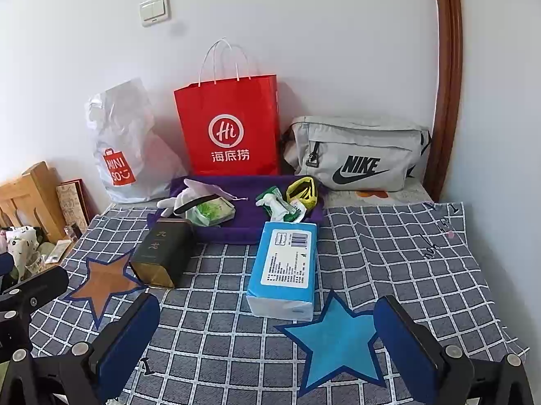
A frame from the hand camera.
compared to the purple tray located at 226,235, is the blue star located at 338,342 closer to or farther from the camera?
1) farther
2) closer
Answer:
2
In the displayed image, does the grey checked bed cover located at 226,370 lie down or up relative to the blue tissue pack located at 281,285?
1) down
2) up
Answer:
1
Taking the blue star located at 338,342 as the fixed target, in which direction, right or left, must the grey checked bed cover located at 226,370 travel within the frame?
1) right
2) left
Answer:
1
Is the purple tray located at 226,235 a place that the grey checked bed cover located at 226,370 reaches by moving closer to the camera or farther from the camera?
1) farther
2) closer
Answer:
1
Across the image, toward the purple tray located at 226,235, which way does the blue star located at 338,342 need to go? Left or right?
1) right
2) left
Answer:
2
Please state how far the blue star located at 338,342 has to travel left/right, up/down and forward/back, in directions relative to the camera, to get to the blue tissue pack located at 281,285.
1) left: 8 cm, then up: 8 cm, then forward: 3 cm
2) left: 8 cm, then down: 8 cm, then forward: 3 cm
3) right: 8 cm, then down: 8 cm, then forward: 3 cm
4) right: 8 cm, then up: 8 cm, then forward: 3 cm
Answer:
1
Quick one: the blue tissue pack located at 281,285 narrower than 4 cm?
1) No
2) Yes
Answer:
1
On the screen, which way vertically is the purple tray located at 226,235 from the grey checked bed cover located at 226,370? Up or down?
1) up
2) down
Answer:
1
